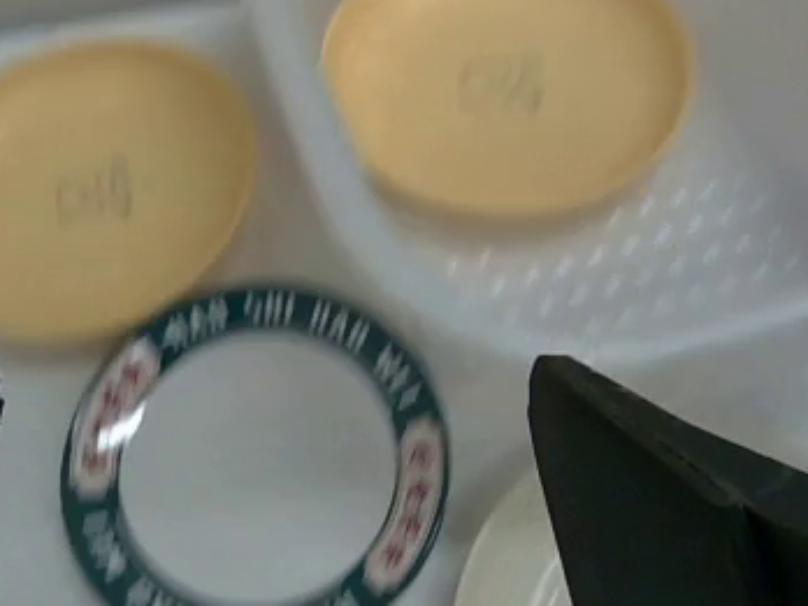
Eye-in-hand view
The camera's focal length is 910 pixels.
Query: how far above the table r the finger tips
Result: The drop is 27.5 cm.
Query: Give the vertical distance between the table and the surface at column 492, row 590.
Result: Its height is 1.5 cm.
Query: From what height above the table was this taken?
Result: It's 41.2 cm up.
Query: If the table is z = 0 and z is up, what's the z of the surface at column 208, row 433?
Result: Its height is 0.0 cm.
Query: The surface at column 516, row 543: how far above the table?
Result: It's 1.5 cm up.
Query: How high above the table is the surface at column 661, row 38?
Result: Its height is 1.7 cm.
